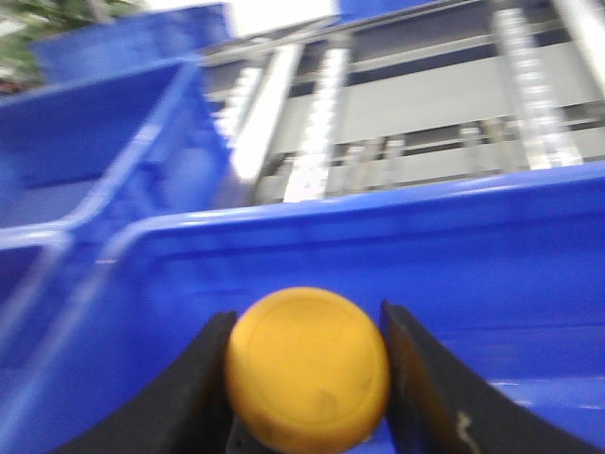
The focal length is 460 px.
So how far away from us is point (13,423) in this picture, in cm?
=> About 24.8 cm.
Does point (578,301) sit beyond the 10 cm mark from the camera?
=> Yes.
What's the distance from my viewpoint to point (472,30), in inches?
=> About 32.7 in.
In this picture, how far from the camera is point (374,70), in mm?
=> About 867 mm.
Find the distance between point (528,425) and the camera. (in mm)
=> About 66 mm.
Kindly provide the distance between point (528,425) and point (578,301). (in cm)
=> About 31.9 cm.
